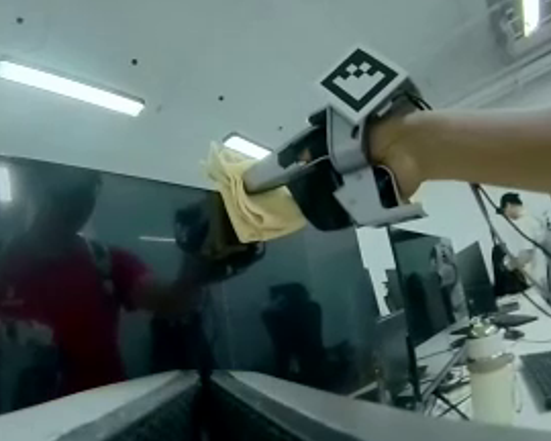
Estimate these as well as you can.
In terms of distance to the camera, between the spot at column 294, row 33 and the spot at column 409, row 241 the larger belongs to the spot at column 294, row 33.
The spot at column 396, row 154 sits 275 millimetres from the camera.
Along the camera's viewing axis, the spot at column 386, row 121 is 278 millimetres out.
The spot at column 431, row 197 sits 3904 millimetres from the camera.
